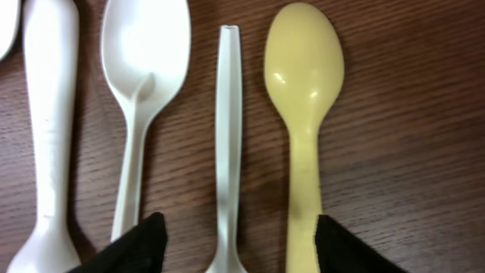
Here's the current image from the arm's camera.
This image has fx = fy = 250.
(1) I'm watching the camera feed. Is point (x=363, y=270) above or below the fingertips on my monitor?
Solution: Below.
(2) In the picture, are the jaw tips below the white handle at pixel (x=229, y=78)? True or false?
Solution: True.
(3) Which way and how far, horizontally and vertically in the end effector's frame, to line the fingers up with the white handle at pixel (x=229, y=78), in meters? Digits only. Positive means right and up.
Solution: (-0.005, 0.048)
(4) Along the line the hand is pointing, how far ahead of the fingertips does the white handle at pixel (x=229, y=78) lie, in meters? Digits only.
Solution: 0.040
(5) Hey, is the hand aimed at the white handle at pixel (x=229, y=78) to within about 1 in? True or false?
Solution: False.
